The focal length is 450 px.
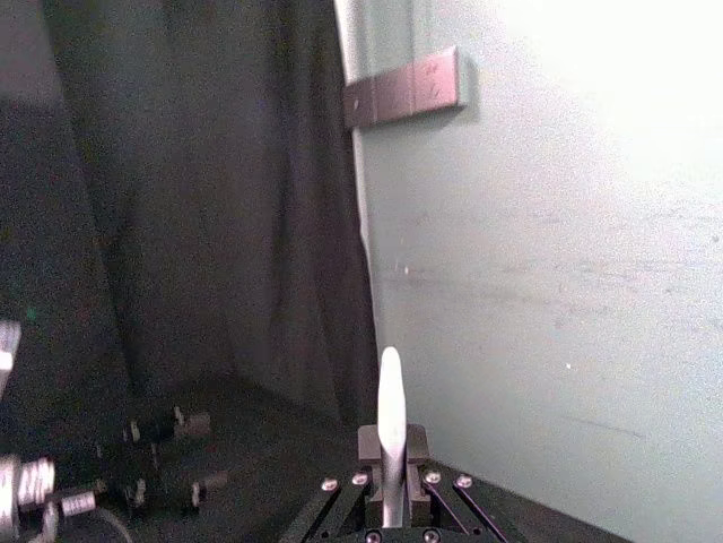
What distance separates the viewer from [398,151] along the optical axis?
2.888ft

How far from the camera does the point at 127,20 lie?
720 millimetres

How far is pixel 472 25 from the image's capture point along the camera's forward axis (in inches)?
28.82

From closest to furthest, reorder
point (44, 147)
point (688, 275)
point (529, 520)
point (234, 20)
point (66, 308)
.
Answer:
1. point (529, 520)
2. point (688, 275)
3. point (44, 147)
4. point (66, 308)
5. point (234, 20)

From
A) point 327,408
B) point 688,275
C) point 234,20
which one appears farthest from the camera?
point 327,408

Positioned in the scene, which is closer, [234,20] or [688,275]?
[688,275]

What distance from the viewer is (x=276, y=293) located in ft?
3.051

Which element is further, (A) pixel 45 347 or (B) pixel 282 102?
(B) pixel 282 102

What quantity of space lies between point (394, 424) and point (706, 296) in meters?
0.630

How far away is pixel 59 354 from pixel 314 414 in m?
0.434

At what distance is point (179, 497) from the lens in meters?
0.358

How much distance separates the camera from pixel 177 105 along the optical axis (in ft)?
2.564

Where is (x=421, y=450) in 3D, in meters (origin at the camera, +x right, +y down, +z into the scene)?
(0.020, 0.058, 0.143)

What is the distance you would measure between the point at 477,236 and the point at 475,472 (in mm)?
471

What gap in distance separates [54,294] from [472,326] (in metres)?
0.717

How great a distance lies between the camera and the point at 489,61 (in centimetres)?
72.5

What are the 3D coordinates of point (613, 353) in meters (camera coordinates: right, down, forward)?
(0.387, 0.124, 0.675)

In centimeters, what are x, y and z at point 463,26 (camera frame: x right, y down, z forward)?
(17.3, -41.3, 74.3)

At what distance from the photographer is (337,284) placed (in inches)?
37.66

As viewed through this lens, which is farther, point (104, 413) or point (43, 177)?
point (104, 413)

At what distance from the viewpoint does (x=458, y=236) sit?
0.822 meters

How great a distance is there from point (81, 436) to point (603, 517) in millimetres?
852

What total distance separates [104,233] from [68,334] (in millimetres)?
177
